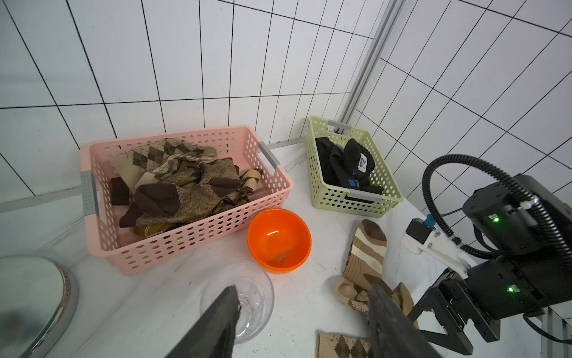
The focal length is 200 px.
Compared with the jaws, the orange bowl at pixel [279, 242] is off to the left.
From the hand's current position, the green basket at pixel [356, 205] is to the right.
For the fingertips to be even with the orange bowl at pixel [279, 242], the arm must advance twenty-two centimetres.
The pink basket at pixel [191, 236] is positioned to the gripper's left.
Right now, the striped sock at pixel [368, 248] is thirty-eight centimetres from the gripper tips.
The pink basket at pixel [191, 236] lies ahead of the gripper tips, along the gripper axis, by seventeen centimetres.
